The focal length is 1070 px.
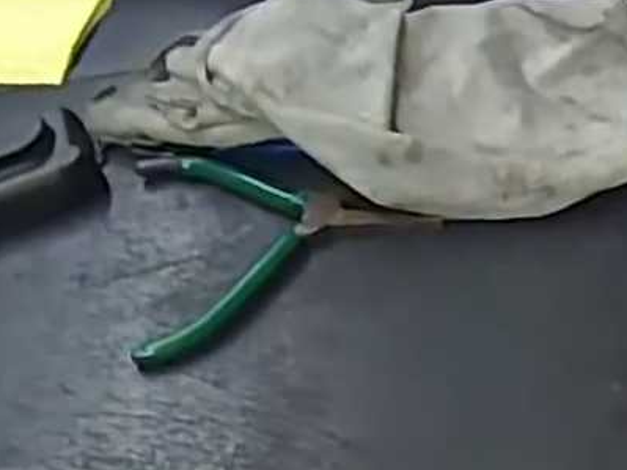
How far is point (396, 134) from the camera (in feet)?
1.23

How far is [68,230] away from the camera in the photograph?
17.07 inches

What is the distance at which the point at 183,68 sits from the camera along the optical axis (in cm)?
45.3

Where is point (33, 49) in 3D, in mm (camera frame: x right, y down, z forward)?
(-128, -86, 511)

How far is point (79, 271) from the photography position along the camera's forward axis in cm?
41.7

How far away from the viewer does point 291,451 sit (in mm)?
347

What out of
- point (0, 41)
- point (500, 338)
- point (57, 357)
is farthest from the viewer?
point (0, 41)

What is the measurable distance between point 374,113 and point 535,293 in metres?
0.09

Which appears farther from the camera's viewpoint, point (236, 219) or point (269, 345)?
point (236, 219)

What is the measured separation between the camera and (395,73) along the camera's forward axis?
39.4 cm

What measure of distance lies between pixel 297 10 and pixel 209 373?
136mm

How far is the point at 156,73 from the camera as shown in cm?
45.9

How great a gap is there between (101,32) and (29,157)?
116mm

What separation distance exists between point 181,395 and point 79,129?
135mm

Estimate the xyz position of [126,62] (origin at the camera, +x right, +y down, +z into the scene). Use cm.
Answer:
(-8.8, -8.2, 52.0)

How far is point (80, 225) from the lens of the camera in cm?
43.3

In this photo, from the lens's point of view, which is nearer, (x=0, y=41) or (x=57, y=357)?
(x=57, y=357)

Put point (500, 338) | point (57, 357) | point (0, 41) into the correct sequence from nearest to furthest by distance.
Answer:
point (500, 338), point (57, 357), point (0, 41)

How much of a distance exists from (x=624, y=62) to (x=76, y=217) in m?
0.22

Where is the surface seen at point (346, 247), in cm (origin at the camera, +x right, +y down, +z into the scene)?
(1.2, 0.4, 39.4)

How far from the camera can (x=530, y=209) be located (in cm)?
37.7

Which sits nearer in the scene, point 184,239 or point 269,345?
point 269,345

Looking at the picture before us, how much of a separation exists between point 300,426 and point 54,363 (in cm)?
9.4
